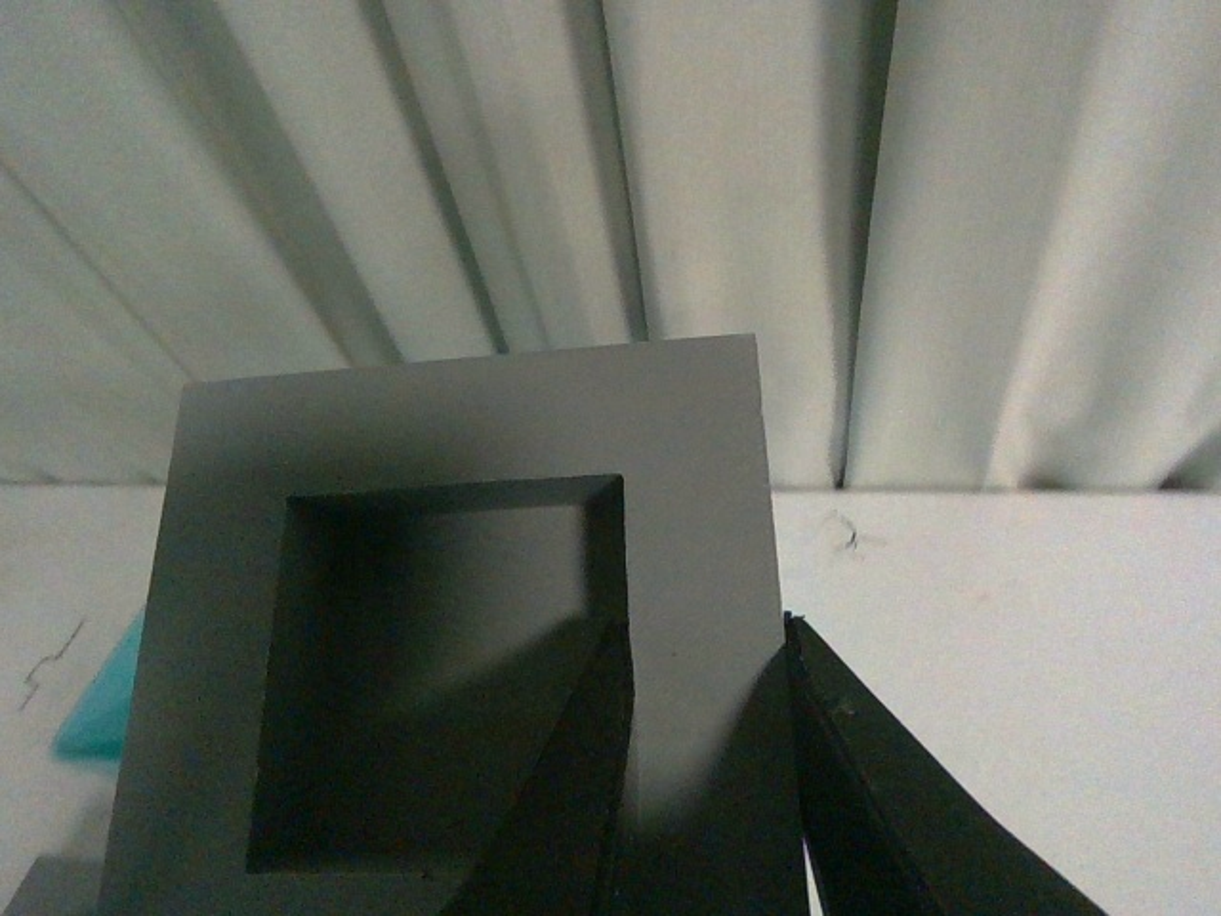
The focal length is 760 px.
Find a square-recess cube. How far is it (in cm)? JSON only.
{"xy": [384, 678], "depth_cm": 11.3}
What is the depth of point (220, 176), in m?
0.40
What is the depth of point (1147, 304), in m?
0.36
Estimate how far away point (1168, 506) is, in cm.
44.7
